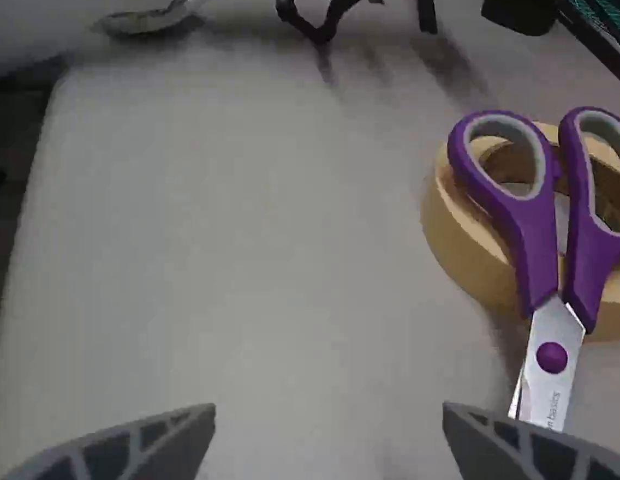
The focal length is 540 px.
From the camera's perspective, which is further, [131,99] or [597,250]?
[131,99]

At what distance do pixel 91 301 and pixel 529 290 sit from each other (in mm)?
153

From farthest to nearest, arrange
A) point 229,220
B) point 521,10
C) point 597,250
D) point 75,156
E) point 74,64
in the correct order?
point 521,10 > point 74,64 > point 75,156 > point 229,220 > point 597,250

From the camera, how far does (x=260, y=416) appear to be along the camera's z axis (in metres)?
0.16

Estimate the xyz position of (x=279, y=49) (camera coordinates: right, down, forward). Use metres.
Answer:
(-0.020, -0.123, 0.341)

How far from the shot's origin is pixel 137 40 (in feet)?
1.10

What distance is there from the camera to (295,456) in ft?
0.51

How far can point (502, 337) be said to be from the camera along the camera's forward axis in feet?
0.63

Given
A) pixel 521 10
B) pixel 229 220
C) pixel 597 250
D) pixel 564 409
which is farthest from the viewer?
pixel 521 10

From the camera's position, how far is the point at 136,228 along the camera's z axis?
218 millimetres

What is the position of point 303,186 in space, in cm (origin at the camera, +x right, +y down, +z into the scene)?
(-0.3, -2.5, 24.5)

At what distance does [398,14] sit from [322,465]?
35.2 cm

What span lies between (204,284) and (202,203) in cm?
4.6

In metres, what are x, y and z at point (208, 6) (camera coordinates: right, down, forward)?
(-0.073, -0.169, 0.381)

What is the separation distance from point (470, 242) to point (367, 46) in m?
0.21

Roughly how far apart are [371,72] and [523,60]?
121 millimetres

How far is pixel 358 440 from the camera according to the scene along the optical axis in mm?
160

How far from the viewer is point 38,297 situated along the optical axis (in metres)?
0.19

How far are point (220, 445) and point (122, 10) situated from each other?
0.24 m

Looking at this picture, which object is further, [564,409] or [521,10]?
[521,10]

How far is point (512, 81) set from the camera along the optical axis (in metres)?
0.34

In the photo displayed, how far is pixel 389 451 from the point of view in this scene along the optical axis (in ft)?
0.52

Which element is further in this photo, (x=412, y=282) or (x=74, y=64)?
(x=74, y=64)
